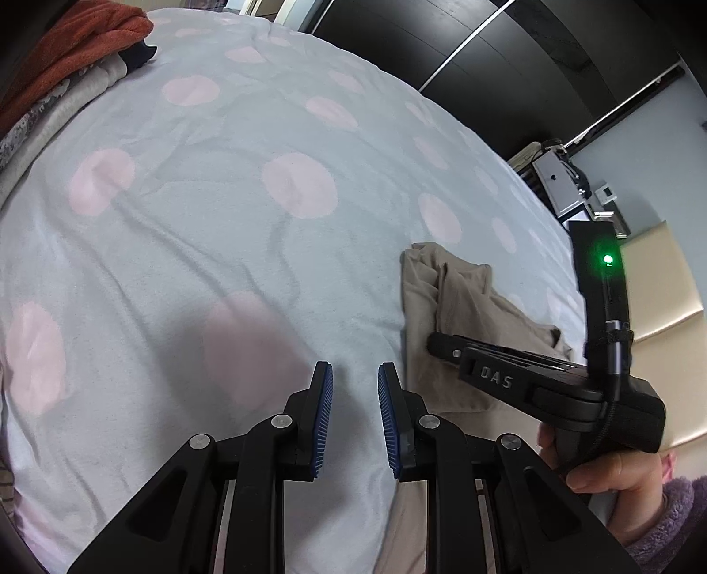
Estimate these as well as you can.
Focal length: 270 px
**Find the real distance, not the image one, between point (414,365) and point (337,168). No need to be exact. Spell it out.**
Twenty centimetres.

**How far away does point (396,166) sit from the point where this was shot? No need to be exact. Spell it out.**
Twenty-nine centimetres.

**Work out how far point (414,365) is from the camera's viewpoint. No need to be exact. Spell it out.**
Twenty centimetres.

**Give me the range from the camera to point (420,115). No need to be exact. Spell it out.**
Thirty-nine centimetres.

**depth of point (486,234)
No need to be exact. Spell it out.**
Thirty-two centimetres.

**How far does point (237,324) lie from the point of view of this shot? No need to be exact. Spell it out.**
Sixteen centimetres.

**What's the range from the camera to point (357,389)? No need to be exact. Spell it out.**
Eighteen centimetres.

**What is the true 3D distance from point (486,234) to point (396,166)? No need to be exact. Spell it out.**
Fifteen centimetres.

